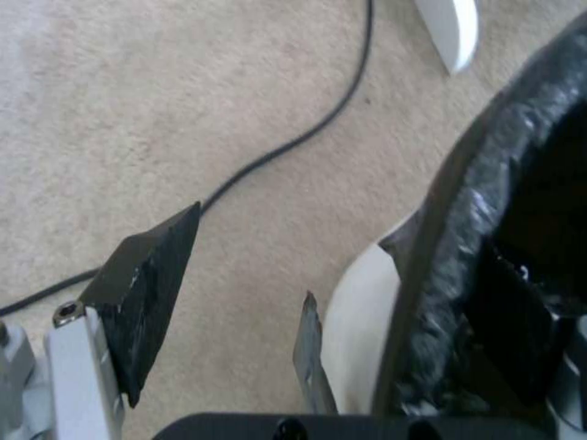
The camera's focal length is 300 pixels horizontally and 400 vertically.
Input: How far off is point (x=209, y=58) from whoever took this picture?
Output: Roughly 33.6 centimetres.
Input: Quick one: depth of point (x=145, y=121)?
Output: 31.8 centimetres from the camera.
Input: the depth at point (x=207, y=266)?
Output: Depth: 31.6 centimetres.
